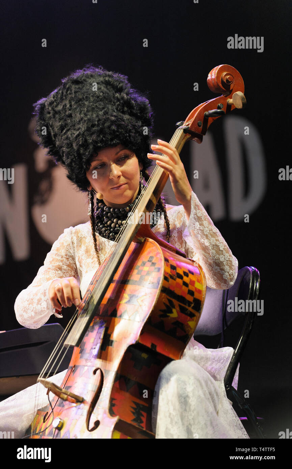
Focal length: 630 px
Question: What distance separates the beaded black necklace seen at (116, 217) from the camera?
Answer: about 1.61 meters

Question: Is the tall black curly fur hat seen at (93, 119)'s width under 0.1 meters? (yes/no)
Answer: no

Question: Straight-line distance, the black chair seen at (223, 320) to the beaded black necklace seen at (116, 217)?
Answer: about 0.40 meters

